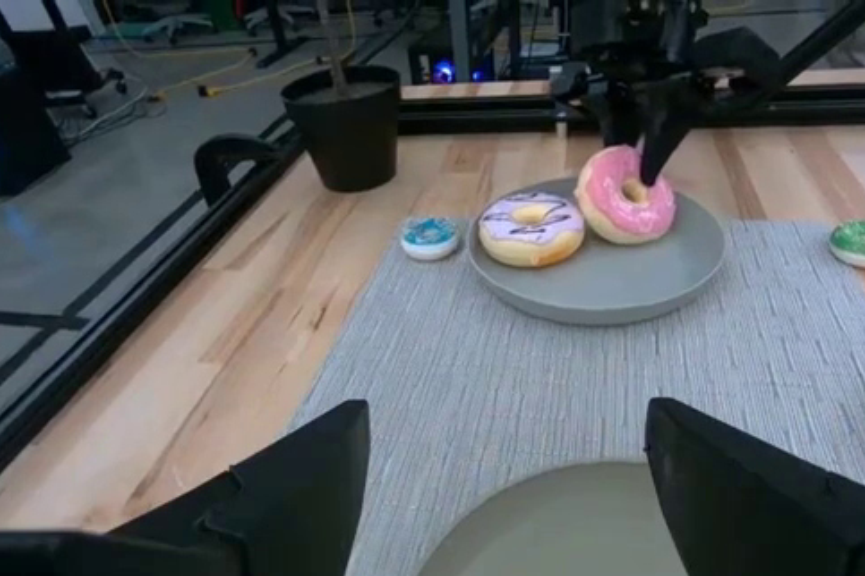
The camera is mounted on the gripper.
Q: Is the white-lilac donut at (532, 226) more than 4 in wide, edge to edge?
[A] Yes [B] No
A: B
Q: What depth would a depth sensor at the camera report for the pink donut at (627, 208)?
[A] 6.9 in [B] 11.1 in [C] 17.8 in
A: C
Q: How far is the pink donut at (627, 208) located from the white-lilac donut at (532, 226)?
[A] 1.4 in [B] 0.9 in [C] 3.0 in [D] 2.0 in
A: C
